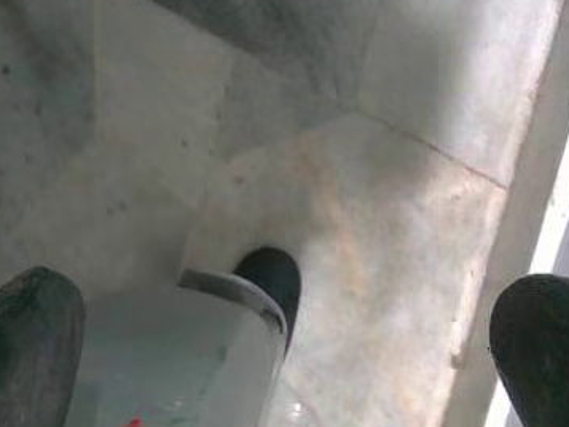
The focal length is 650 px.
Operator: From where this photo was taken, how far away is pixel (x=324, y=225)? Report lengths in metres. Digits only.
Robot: 0.630
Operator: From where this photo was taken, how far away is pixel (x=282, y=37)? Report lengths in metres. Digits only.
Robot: 0.616
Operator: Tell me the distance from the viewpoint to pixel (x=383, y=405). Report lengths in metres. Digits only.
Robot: 0.634
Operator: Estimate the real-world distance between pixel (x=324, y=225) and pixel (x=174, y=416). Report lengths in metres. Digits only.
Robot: 0.493
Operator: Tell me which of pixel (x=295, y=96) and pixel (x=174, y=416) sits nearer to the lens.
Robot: pixel (x=174, y=416)
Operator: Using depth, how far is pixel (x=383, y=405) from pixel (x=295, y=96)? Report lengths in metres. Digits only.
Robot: 0.313
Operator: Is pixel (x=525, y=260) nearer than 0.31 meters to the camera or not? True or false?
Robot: False.
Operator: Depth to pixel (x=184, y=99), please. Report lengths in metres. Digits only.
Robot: 0.602
